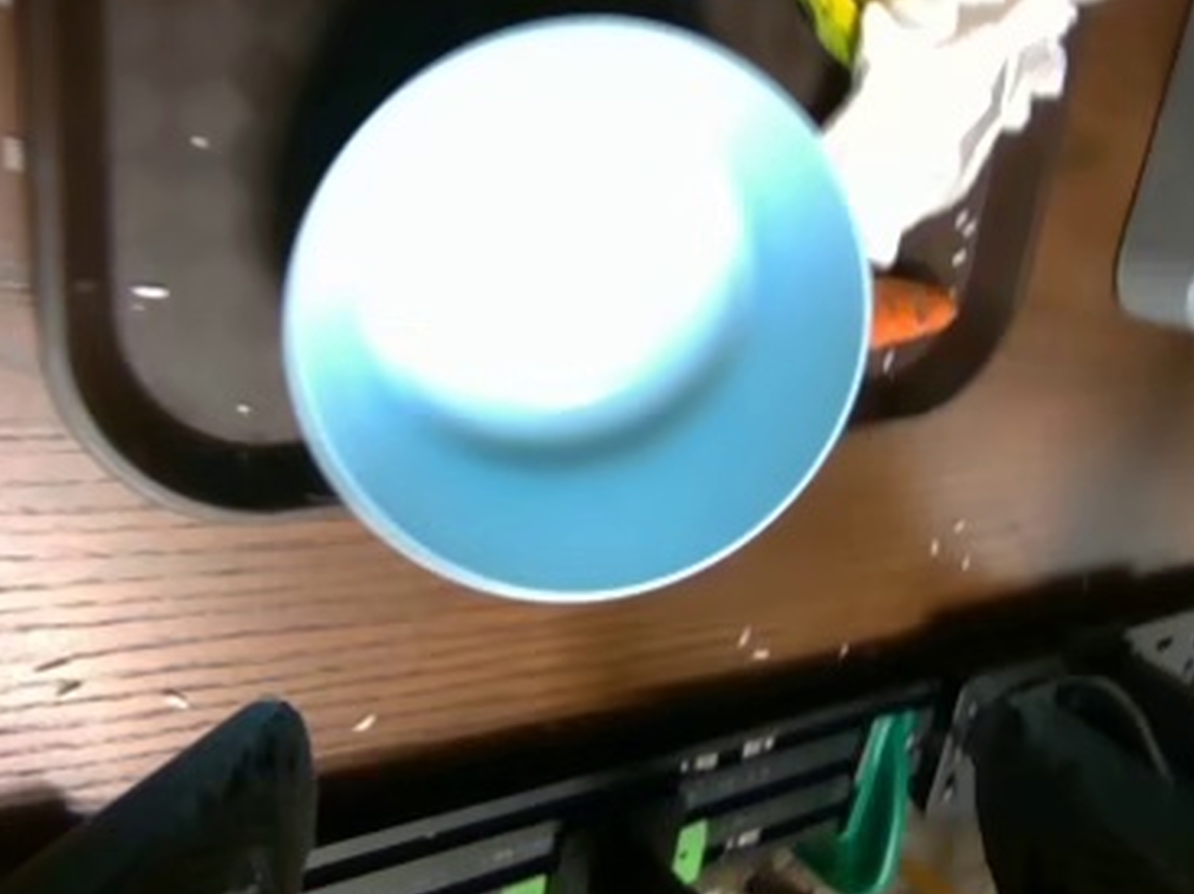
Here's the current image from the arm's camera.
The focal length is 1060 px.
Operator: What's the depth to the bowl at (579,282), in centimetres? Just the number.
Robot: 25.5
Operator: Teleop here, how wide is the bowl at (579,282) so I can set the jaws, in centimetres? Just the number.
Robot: 12.5
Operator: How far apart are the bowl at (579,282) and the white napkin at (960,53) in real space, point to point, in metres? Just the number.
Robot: 0.138
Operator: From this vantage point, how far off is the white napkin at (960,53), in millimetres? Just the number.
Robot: 306
